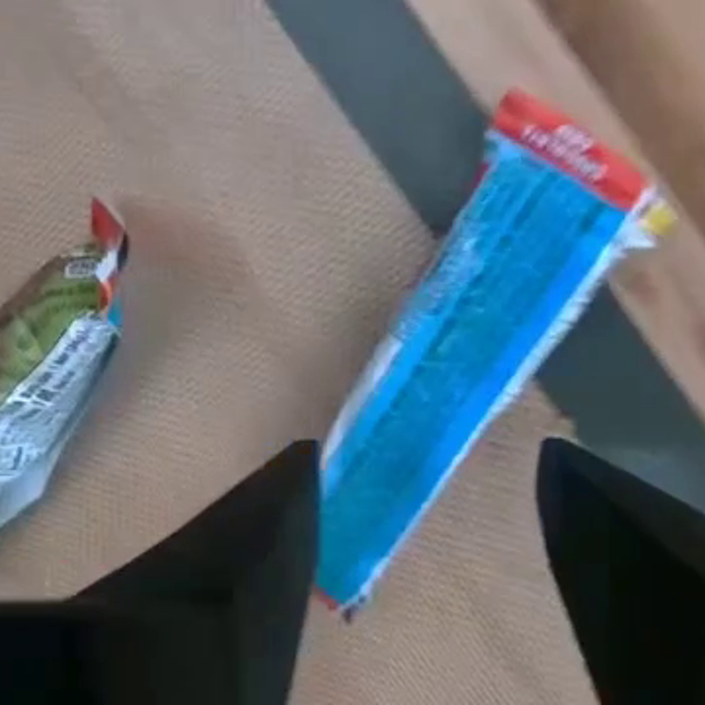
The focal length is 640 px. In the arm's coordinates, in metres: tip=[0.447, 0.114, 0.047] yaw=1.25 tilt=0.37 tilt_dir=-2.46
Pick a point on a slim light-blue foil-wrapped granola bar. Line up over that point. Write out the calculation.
Slim light-blue foil-wrapped granola bar: at (486, 333)
Going straight down, the gripper lands at: (458, 425)
Offset right in the image ≈ 0.004 m
Offset up in the image ≈ 0.019 m
Image right, in the arm's axes = (cos(yaw), sin(yaw)) = (cos(1.25), sin(1.25)) = (0.315, 0.949)
Image up, in the arm's axes = (-sin(yaw), cos(yaw)) = (-0.949, 0.315)
Move = offset right * image right + offset up * image up = 0.004 * (0.315, 0.949) + 0.019 * (-0.949, 0.315) = (-0.017, 0.010) m
New position = tip + move = (0.447, 0.114) + (-0.017, 0.010) = (0.430, 0.124) m
Distance to move = sqrt((-0.017)^2 + 0.010^2) = 0.01972 m
Lined up before moving (within 0.02 m)? 0.01972 < 0.02, so yes
